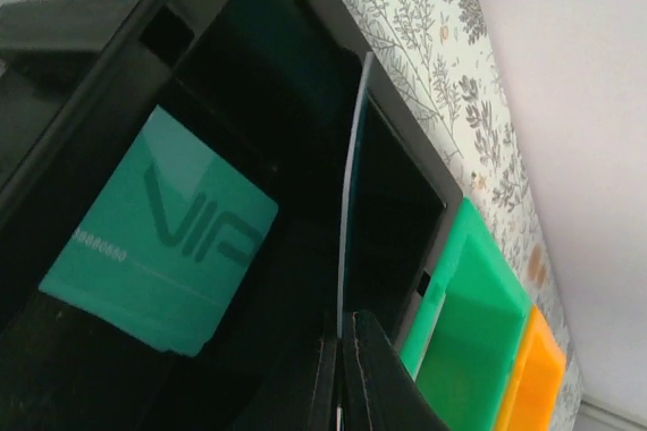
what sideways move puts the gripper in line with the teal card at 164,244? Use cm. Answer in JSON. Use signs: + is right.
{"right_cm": -5.3}
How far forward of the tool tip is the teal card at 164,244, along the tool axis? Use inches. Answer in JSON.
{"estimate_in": 2.0}
